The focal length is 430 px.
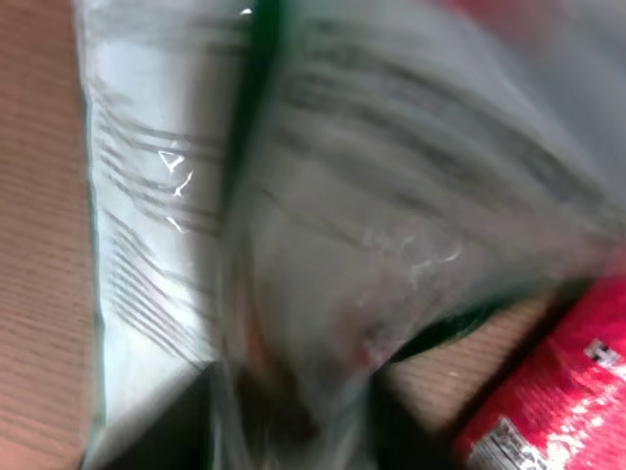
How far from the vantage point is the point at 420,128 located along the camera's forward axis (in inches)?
4.68

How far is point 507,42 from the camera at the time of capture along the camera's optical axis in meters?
0.110

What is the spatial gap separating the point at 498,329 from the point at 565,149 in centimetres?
6.0

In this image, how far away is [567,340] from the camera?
5.11 inches

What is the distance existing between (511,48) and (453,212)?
0.045m

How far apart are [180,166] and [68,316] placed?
0.073 meters

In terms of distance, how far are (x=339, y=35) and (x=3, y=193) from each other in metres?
0.116

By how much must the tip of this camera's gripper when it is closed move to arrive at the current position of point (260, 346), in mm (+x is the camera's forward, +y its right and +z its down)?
(50, -10, 5)

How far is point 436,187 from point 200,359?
98 millimetres

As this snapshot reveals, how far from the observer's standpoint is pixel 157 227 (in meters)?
0.132

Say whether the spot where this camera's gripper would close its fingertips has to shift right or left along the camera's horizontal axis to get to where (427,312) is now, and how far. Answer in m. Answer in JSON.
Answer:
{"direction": "right", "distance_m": 0.045}

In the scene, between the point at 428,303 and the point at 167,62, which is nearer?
the point at 167,62

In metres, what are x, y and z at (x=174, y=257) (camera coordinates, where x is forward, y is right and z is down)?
(0.135, -0.045, 0.007)

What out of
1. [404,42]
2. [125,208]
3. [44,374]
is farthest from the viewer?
[44,374]

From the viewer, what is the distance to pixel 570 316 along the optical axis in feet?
0.436

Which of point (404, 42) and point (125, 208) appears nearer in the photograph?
point (404, 42)

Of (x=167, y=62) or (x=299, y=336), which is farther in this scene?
(x=299, y=336)

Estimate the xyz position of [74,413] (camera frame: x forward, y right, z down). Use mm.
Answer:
(162, -96, 72)

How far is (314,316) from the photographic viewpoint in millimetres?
141

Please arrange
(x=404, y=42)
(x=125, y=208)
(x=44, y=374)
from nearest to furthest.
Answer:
(x=404, y=42) < (x=125, y=208) < (x=44, y=374)

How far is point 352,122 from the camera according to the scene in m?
0.119

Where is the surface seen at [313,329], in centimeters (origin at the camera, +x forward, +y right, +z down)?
(14.2, 0.0, 3.2)

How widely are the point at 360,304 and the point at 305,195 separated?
0.040 m

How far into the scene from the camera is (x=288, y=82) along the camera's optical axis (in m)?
0.116

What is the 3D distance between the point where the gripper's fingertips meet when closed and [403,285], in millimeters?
58

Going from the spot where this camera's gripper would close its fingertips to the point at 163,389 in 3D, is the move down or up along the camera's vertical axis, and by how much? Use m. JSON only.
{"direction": "down", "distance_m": 0.024}

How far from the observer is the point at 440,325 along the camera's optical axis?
0.470ft
